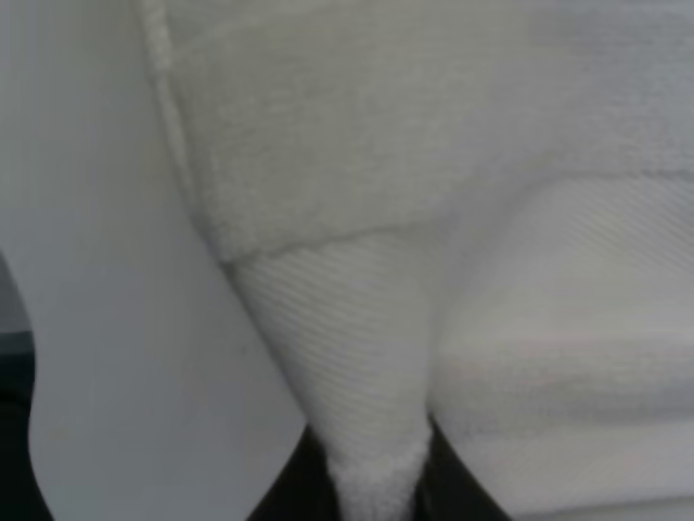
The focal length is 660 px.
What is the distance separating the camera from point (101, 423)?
19.3 centimetres

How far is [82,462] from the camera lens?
0.202m

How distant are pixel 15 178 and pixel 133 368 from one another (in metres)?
0.058

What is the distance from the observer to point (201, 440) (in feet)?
0.607

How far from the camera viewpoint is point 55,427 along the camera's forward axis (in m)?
0.199

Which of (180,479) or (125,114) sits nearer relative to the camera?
(125,114)

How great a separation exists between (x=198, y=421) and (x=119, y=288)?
1.68 inches

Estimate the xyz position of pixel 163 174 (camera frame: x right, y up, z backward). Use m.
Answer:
(-0.044, 0.021, -0.158)

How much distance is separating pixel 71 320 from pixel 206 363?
4.0cm

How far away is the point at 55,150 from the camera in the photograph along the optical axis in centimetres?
16.0

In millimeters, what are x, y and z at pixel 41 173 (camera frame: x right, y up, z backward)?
(-76, 22, -164)

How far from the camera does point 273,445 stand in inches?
7.10

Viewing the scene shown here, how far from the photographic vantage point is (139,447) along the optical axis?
0.634 ft

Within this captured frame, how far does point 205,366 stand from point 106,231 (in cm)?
4.3

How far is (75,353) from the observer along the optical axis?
18.5 centimetres

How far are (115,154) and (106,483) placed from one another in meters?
0.105

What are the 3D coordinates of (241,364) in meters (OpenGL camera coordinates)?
(-0.028, -0.026, -0.173)

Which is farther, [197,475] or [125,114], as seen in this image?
[197,475]

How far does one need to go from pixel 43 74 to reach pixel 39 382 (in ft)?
0.292

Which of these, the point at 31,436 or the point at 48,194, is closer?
the point at 48,194

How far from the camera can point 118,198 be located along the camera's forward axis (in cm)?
16.1
